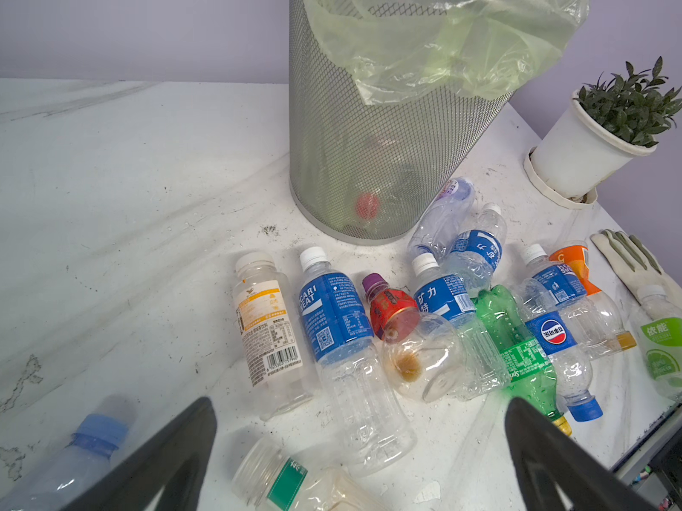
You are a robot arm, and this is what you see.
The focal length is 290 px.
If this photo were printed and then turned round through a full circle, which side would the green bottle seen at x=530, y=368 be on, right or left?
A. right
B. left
A. right
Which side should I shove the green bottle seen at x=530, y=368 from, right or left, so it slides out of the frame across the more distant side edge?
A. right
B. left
A. right
